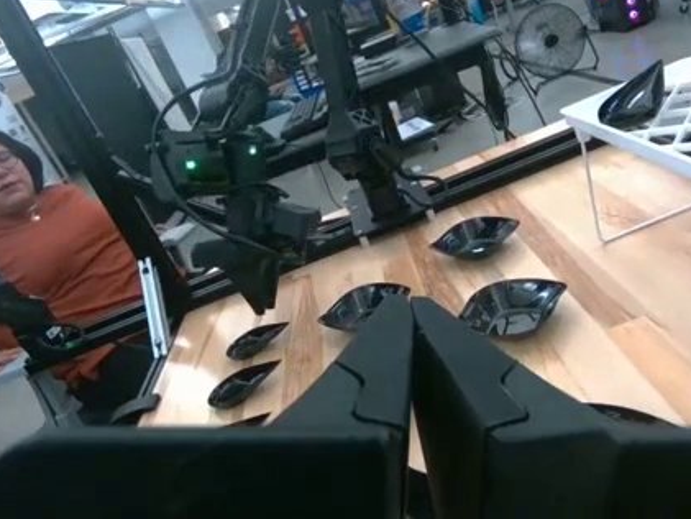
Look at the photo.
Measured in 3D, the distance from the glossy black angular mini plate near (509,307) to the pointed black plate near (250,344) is 34 centimeters.
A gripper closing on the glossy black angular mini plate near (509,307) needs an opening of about 9 centimeters.
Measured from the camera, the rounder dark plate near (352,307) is 64 centimeters away.
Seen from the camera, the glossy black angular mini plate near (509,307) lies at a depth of 52 centimeters.
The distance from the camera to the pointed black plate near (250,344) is 69 centimeters.
